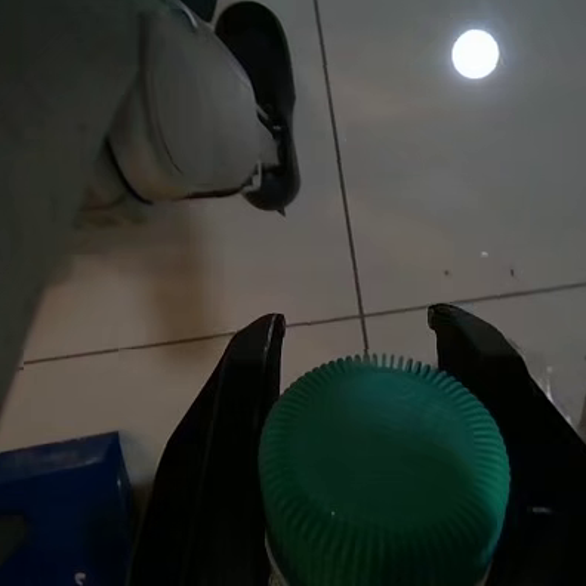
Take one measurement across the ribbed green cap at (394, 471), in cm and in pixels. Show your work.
Physical size ≈ 2.8 cm
Edges: (261, 471), (508, 471)
Size in the image = 508 − 261 = 247 px
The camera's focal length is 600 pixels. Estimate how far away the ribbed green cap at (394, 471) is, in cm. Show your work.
Depth = focal length × physical size ÷ size in the image = 600 × 2.8 ÷ 247 = 6.8 cm
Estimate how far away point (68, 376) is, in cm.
65.0
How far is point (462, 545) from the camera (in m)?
0.062
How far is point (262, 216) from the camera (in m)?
0.601
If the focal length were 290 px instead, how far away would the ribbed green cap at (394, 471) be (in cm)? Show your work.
Depth = focal length × physical size ÷ size in the image = 290 × 2.8 ÷ 247 = 3.3 cm
